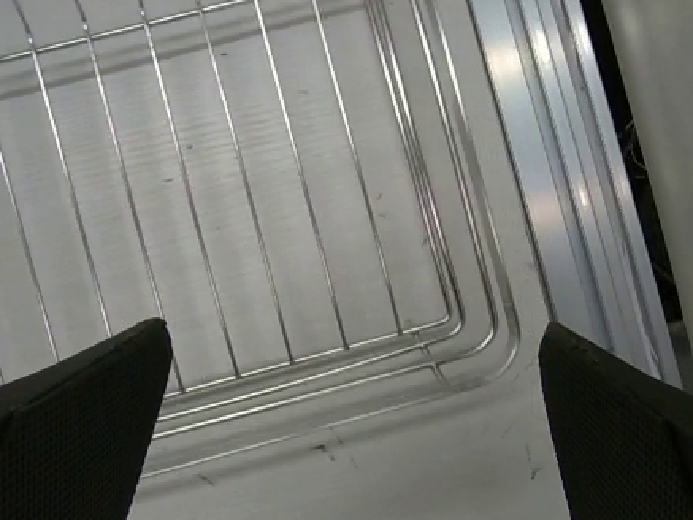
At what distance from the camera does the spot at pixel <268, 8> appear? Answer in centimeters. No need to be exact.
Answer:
36 cm
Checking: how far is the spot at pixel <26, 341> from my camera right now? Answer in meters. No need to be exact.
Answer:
0.36 m
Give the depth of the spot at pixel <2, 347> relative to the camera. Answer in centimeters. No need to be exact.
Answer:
36 cm
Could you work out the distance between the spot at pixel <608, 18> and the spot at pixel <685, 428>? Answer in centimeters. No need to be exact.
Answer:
37 cm
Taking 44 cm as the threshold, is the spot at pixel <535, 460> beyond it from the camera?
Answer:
No
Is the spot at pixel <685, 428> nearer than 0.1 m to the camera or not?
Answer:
Yes
